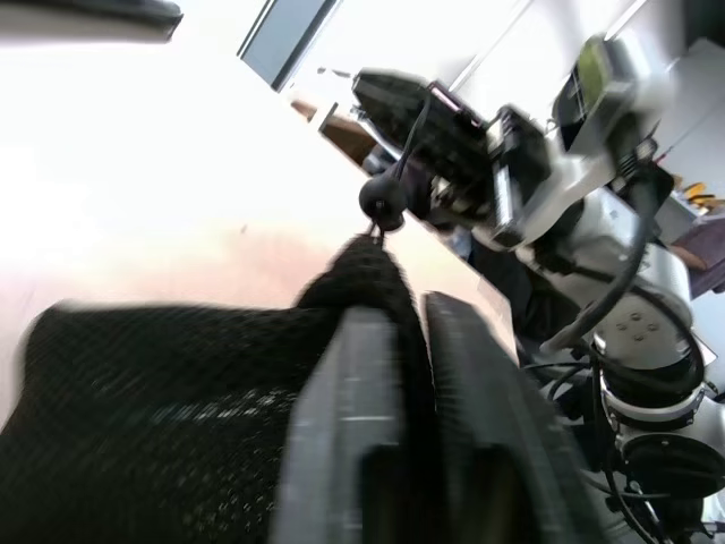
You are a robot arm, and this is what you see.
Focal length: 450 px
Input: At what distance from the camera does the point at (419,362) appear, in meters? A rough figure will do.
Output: 0.07
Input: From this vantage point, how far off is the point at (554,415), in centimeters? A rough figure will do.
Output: 6
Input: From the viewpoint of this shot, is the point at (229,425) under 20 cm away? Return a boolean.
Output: True
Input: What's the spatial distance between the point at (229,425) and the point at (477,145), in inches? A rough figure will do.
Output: 7
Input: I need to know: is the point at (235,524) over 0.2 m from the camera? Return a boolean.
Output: False
